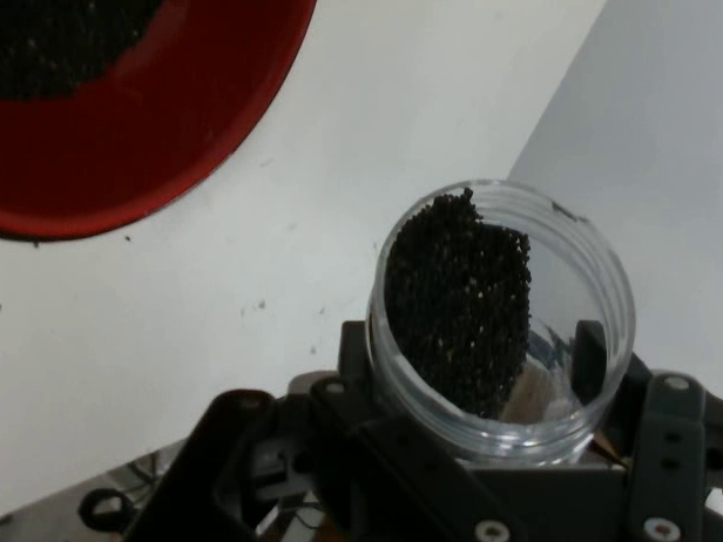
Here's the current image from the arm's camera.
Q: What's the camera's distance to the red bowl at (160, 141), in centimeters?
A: 24.4 cm.
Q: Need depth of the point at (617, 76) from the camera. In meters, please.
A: I'd estimate 1.065 m.
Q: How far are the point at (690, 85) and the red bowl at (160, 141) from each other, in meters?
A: approx 0.943 m
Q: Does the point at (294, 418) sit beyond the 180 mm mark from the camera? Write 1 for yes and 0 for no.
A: 0
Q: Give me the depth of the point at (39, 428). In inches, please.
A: The camera is 13.9 in from the point at (39, 428).
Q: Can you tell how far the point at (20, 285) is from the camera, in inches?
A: I'd say 11.5 in.
